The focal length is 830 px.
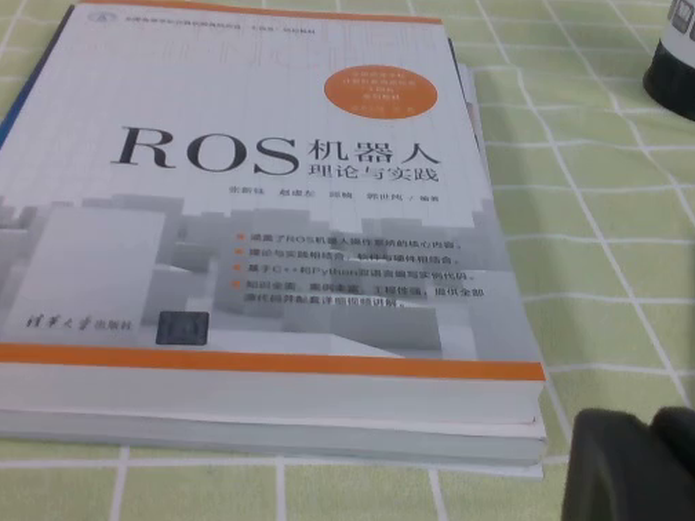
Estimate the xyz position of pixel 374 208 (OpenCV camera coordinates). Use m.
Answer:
(0.010, -0.019, 0.309)

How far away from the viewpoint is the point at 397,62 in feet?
1.337

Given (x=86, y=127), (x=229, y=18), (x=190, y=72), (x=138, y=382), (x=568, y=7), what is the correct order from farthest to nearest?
(x=568, y=7)
(x=229, y=18)
(x=190, y=72)
(x=86, y=127)
(x=138, y=382)

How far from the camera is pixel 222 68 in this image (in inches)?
15.24

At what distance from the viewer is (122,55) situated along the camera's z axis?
0.389 metres

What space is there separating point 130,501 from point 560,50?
0.398 meters

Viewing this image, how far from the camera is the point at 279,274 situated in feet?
0.901

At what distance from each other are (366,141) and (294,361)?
13.1 cm

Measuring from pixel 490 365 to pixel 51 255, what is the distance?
5.72 inches

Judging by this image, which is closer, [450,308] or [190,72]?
[450,308]

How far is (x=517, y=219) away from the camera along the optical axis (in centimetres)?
37.7

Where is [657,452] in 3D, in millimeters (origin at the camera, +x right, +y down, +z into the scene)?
(36, 22, 98)

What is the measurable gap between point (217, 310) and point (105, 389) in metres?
0.041

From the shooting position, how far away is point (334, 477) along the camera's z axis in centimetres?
25.7

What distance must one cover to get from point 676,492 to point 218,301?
0.622 ft

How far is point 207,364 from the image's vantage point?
242 millimetres

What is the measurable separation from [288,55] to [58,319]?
200 mm

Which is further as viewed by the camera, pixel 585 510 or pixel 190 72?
pixel 190 72

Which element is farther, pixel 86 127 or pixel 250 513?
pixel 86 127

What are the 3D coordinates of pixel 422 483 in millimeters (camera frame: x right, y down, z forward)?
(23, 70, 259)

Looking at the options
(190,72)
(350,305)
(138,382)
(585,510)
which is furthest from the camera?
(190,72)

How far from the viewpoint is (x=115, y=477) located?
0.817 feet

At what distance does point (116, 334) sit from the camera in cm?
24.7
